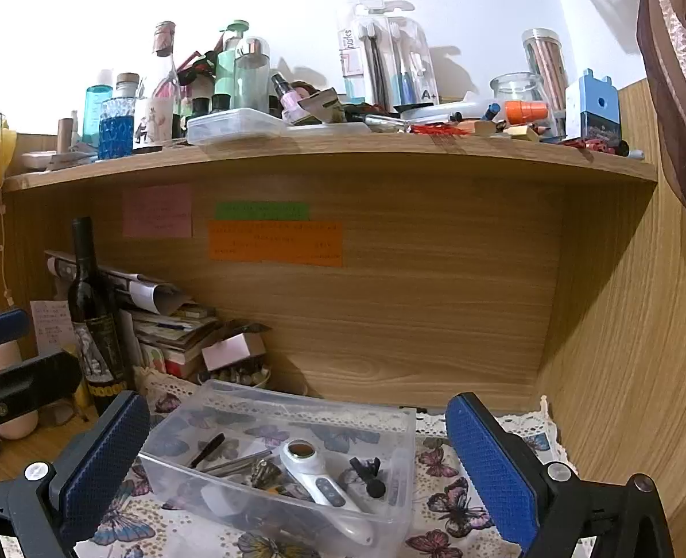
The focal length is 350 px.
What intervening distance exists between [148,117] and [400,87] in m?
0.30

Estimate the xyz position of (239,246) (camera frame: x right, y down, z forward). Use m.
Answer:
(-0.154, -0.049, 0.512)

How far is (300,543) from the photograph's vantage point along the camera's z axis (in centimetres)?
25.0

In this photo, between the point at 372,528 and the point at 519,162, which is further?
the point at 519,162

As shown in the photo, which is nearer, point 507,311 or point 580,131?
point 580,131

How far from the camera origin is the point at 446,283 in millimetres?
478

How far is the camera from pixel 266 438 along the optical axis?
16.17 inches

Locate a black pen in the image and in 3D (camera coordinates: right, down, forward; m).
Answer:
(206,450), at (-0.160, 0.207, 0.367)

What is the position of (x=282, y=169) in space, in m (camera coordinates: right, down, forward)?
(-0.069, -0.129, 0.397)

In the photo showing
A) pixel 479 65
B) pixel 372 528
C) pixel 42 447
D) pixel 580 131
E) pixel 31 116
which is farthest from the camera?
pixel 31 116

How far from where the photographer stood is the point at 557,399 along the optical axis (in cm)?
39.0

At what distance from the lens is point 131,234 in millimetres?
535

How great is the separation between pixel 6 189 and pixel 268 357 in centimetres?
48.8

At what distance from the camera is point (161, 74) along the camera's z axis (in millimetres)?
304

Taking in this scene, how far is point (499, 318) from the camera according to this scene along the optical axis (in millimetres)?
474

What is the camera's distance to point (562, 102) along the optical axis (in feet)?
1.02

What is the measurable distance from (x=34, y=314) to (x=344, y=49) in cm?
59.2

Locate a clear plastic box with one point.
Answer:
[398, 497]

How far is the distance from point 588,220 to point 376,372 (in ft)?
1.21
